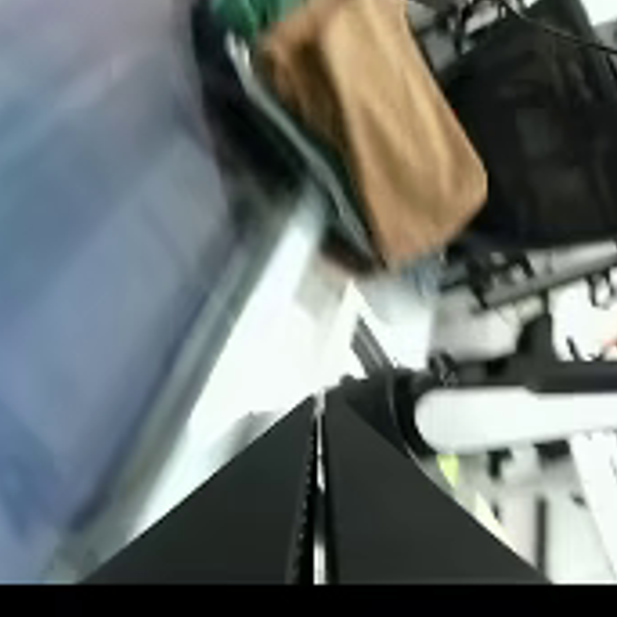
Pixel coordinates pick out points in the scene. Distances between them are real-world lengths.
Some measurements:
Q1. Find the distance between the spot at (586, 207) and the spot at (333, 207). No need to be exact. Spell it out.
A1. eighty-one centimetres

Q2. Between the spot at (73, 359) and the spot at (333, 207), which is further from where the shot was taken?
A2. the spot at (333, 207)

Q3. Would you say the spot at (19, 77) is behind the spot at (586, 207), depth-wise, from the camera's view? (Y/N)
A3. N

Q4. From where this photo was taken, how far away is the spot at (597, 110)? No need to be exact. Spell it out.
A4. one hundred fifty-two centimetres

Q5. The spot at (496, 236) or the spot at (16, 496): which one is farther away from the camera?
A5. the spot at (496, 236)

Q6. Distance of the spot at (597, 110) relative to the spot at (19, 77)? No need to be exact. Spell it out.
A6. one hundred seventeen centimetres

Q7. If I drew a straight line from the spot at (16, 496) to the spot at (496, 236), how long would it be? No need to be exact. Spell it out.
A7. one hundred thirty-eight centimetres

